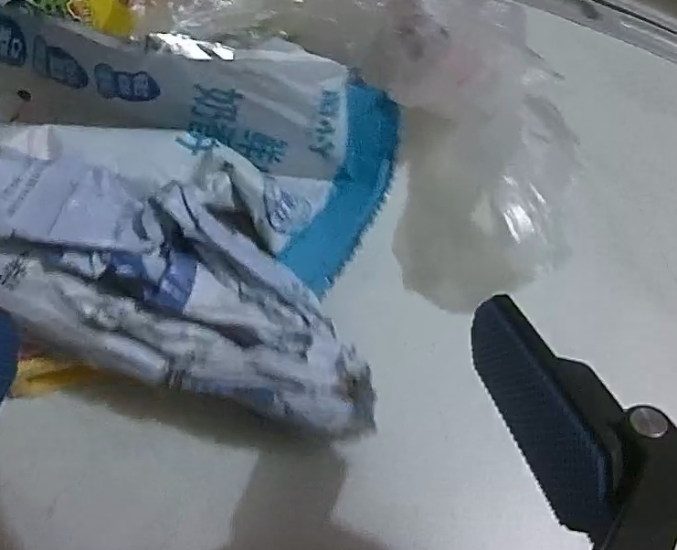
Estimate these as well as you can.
the yellow packet at column 44, row 374 depth (from camera): 14.0 centimetres.
dist the yellow packet at column 44, row 374 to the crumpled wrapper at column 153, row 278: 5.3 centimetres.
est. distance the surface at column 441, row 501 to the surface at column 148, row 233: 10.8 centimetres.
the crumpled wrapper at column 153, row 278 depth value: 11.9 centimetres.
measured distance the surface at column 599, row 503 to the surface at column 517, row 389: 3.3 centimetres.
lens-to-surface at column 148, row 233 distance: 12.1 centimetres.
farther object (the surface at column 599, row 503 | the surface at column 302, row 231): The surface at column 302, row 231.
front-most of the surface at column 409, row 369, the surface at column 128, row 198: The surface at column 128, row 198.
